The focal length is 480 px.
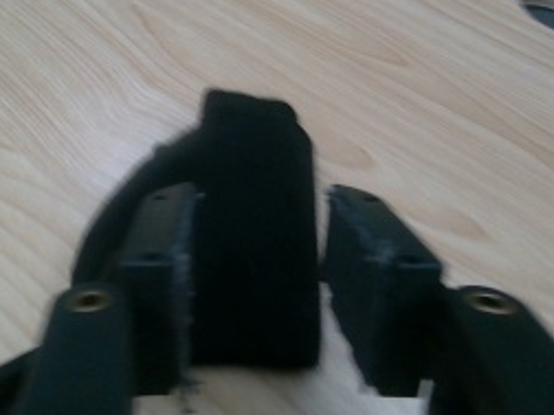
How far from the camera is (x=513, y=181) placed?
0.207 metres

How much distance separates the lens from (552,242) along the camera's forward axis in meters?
0.194

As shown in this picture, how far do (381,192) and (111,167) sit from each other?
10.6 centimetres

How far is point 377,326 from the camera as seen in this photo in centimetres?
7.6

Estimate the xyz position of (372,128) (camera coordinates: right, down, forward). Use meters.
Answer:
(0.040, -0.034, 0.211)

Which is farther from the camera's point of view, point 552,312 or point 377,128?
point 377,128

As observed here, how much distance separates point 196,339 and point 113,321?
0.194ft

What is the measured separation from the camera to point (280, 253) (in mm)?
125

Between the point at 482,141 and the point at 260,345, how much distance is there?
0.144m

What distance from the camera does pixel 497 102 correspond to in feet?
0.759

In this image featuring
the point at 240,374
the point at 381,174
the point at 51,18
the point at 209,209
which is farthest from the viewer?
the point at 51,18

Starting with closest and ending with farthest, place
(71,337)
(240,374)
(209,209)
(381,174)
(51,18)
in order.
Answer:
(71,337) → (209,209) → (240,374) → (381,174) → (51,18)

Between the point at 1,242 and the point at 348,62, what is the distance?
0.558 feet

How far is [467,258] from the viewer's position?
0.184 m

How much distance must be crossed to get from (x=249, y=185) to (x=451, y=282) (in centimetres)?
8.7

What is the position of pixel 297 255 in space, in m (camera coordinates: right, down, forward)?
(0.005, 0.013, 0.126)

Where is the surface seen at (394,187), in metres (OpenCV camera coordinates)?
(0.045, -0.008, 0.196)

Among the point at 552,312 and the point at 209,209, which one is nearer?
the point at 209,209

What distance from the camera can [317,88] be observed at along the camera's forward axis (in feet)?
0.718

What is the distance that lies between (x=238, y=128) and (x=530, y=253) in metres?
0.119

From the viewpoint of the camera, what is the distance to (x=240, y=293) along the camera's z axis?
11.6 centimetres

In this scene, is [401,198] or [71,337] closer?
[71,337]

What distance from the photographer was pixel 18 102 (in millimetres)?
189
